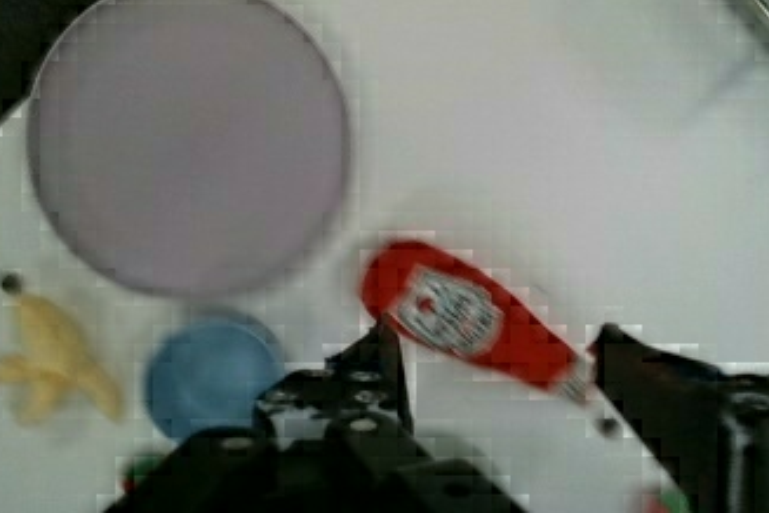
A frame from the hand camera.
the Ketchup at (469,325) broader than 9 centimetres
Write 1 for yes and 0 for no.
0
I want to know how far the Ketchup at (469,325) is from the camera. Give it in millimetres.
Somewhere near 561 millimetres.
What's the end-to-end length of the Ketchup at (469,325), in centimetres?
18.8 centimetres, roughly.
